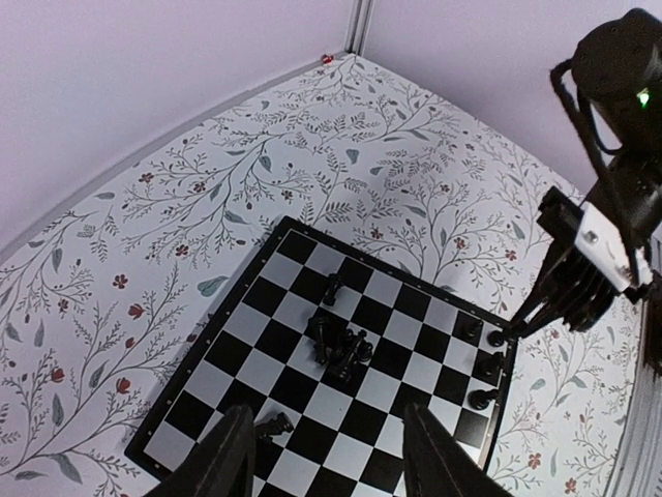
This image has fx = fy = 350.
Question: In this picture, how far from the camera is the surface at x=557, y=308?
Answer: 141 mm

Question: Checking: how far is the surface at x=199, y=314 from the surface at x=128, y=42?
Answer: 330 mm

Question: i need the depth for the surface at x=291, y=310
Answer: 313 mm

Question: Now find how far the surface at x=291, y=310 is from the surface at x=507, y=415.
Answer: 241 mm

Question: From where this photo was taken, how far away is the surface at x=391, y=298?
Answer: 334 mm

